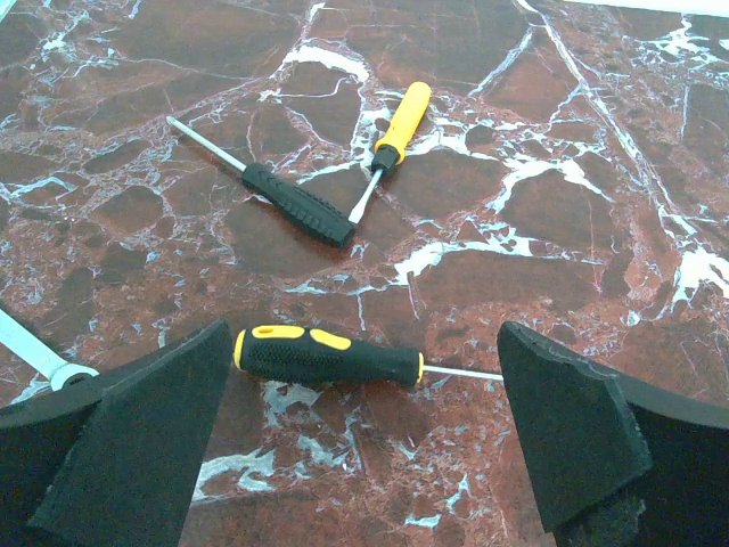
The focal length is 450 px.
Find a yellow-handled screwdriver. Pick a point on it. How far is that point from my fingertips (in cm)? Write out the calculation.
Where the fingertips would meet: pixel (347, 328), depth ≈ 15.0 cm
Yellow-handled screwdriver: pixel (411, 111), depth ≈ 28.8 cm
Forward = object depth - fingertip depth = 28.8 - 15.0 = 13.8 cm
Right of the fingertips ≈ 3.6 cm
Down from the fingertips ≈ -12.4 cm
Distance = √(forward² + right² + down²) = √(13.8² + 3.6² + (-12.4)²) = 18.9 cm
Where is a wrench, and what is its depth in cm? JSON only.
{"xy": [62, 373], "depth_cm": 19.5}
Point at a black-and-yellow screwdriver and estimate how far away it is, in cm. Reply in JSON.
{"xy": [289, 353], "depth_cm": 19.0}
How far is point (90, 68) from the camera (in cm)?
30.2
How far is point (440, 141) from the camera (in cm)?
29.7
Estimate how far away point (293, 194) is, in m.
0.248
